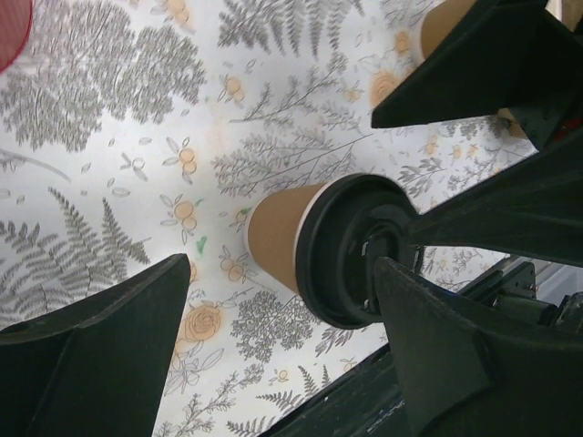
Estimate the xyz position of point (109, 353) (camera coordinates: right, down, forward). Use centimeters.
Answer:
(-4.2, 3.1, 8.4)

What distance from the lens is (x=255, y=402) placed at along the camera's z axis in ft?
0.95

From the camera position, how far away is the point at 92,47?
20.5 centimetres

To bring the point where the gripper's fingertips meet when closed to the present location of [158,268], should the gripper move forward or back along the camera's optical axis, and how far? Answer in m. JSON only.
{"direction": "back", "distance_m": 0.024}

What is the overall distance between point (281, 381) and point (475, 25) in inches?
10.97

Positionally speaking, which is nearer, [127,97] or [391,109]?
[391,109]

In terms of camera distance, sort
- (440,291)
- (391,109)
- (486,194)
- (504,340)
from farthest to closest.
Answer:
(391,109)
(486,194)
(440,291)
(504,340)

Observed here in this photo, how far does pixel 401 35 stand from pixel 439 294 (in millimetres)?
310

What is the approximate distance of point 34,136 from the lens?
0.641 feet

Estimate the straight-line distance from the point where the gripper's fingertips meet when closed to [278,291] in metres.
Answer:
0.14

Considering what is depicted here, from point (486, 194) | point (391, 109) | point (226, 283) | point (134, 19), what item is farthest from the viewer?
point (226, 283)

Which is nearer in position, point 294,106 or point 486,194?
point 486,194

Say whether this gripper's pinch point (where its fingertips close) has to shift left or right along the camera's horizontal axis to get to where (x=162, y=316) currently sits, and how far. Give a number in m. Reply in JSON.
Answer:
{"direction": "left", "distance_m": 0.039}

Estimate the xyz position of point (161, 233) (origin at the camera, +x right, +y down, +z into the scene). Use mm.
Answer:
(-81, 8, 237)

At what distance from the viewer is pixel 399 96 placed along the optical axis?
0.620 ft

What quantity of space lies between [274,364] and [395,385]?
6.43 inches

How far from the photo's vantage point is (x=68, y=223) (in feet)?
0.68

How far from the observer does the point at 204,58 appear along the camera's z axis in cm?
24.0

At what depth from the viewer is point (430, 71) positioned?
0.585 feet

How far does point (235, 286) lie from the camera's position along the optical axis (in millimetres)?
268

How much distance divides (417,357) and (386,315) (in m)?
0.03

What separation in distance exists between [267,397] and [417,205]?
0.23 m

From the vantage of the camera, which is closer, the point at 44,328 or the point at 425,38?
the point at 44,328

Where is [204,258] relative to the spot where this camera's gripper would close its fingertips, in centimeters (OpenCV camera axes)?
(-5.5, 0.8, 10.5)

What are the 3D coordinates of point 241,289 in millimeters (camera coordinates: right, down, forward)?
(-32, 52, 272)

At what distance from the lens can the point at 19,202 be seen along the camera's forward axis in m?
0.20

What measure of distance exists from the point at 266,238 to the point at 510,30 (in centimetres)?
16.6
